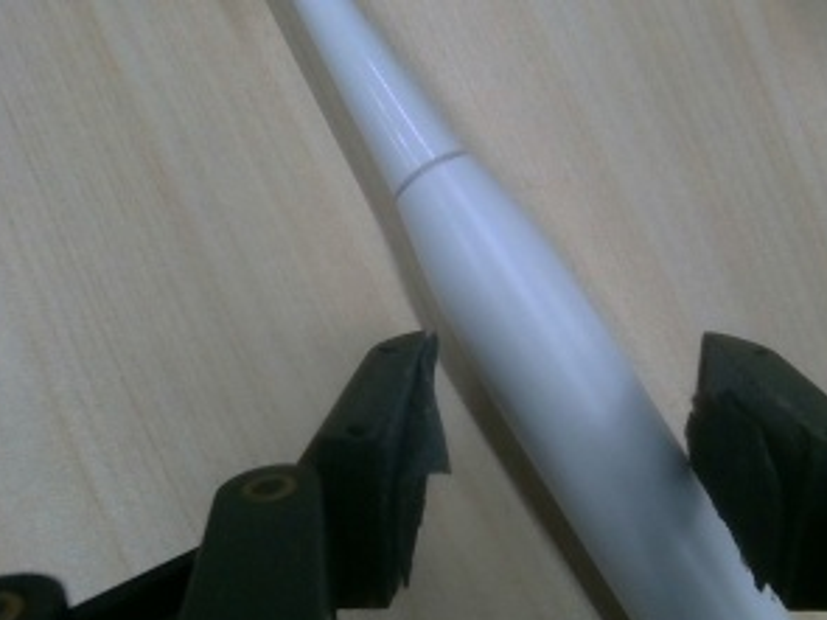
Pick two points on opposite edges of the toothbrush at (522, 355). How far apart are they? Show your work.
True span ≈ 2.4 cm
Opposite edges: (483, 380), (593, 312)
Span in the image = √((593 − 483)² + (380 − 312)²) = 129 px
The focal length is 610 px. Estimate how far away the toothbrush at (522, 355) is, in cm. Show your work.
Distance = focal length × true span / span in the image = 610 × 2.4 / 129 = 11.3 cm
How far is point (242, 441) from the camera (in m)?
0.12
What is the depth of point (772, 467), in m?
0.07
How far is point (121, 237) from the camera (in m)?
0.12
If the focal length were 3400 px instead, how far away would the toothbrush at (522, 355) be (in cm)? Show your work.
Distance = focal length × true span / span in the image = 3400 × 2.4 / 129 = 63.3 cm
